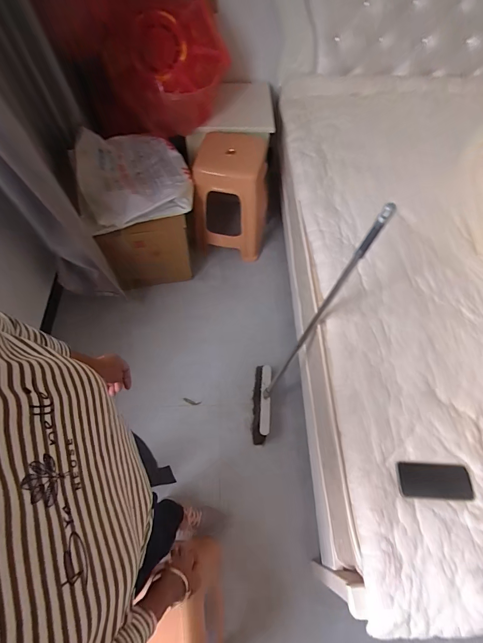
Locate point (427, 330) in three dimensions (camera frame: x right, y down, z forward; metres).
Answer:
(0.555, 0.026, 1.030)

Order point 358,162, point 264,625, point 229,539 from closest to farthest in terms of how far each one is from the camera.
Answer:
point 229,539 → point 264,625 → point 358,162

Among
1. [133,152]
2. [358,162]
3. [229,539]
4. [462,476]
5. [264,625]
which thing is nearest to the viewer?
[462,476]

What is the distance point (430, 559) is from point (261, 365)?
89.5cm

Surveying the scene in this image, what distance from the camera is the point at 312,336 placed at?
110.4 centimetres

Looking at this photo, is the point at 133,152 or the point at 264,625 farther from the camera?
the point at 133,152

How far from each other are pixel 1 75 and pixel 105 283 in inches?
32.12

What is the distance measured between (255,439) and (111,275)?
0.942 metres

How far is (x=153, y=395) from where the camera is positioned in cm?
141.0

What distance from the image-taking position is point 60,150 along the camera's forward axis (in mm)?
1547

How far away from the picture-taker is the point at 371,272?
3.846ft

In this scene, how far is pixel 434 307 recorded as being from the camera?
1.064 m

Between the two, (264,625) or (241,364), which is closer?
(264,625)

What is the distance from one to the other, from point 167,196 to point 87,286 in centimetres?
55.0

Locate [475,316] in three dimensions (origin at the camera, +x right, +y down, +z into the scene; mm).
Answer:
(719, -17, 1059)

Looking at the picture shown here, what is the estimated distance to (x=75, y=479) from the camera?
0.280 meters

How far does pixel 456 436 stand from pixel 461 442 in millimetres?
18

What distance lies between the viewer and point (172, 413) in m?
1.387

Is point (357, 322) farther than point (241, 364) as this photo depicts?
No

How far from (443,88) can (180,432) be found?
174.7 cm

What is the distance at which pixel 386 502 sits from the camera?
2.621 ft

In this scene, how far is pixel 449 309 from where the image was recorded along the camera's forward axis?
1063mm

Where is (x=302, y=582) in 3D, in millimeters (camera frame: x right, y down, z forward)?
(203, 869, 1149)
